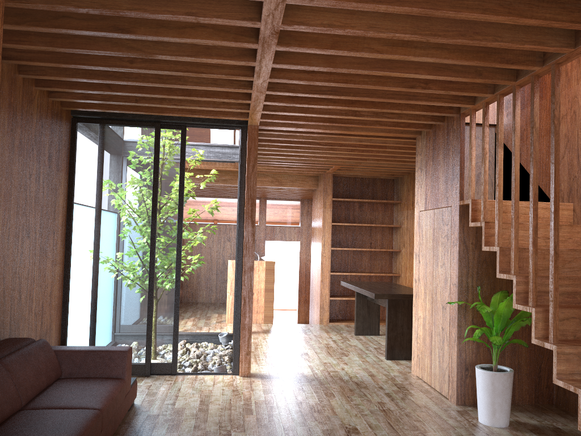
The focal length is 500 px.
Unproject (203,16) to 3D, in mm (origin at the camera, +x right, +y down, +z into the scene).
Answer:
(-456, -985, 2422)

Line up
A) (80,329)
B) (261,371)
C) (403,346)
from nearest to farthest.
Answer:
(80,329)
(261,371)
(403,346)

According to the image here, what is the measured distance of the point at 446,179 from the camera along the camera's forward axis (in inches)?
167

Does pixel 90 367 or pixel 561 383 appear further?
pixel 90 367

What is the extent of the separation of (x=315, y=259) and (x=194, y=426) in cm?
496

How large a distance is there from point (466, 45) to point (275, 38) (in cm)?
111

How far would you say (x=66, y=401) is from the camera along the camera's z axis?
2778 mm

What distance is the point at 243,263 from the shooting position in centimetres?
459

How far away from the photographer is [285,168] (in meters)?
7.29

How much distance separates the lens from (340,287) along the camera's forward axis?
8.05 meters

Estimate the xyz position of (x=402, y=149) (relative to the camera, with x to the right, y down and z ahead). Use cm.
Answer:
(117, -80, 565)

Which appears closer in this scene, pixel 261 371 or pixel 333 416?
pixel 333 416

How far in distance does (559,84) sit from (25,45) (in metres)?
3.05

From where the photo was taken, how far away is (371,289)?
5.70 meters

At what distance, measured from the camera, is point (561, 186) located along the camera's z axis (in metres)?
4.02

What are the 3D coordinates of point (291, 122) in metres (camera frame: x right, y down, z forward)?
(-0.06, -0.88, 4.48)

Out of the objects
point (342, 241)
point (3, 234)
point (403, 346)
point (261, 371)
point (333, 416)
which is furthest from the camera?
point (342, 241)

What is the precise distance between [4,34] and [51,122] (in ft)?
4.02

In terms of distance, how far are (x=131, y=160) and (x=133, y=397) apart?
2.05 metres

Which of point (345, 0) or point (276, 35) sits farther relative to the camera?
point (276, 35)

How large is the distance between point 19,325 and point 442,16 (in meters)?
3.32

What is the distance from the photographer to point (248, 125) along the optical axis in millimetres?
4645

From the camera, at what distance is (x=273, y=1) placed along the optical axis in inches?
88.1
